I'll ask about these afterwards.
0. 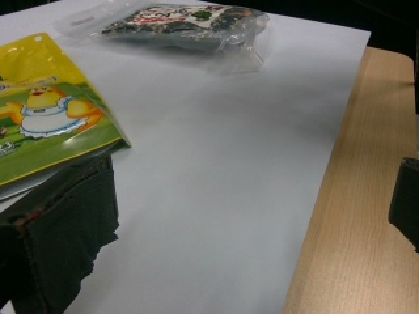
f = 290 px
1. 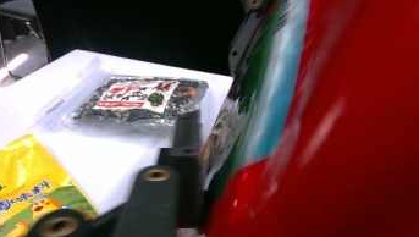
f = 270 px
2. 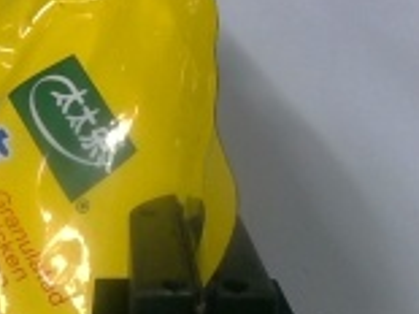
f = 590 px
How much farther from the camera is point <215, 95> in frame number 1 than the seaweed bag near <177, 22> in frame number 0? 15.5 cm
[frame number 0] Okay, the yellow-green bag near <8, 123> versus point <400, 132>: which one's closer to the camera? the yellow-green bag near <8, 123>
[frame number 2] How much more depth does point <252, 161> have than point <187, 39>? approx. 8.2 cm
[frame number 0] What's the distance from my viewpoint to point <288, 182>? approx. 20.1 cm
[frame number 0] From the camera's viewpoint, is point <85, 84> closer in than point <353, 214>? nope
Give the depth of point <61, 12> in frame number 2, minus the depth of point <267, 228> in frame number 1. 7.6 cm
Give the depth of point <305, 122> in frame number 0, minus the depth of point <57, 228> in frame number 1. 19.7 cm
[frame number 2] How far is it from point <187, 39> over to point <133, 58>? approx. 1.1 cm
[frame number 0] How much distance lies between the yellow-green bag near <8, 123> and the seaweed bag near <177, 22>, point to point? approx. 21.6 cm
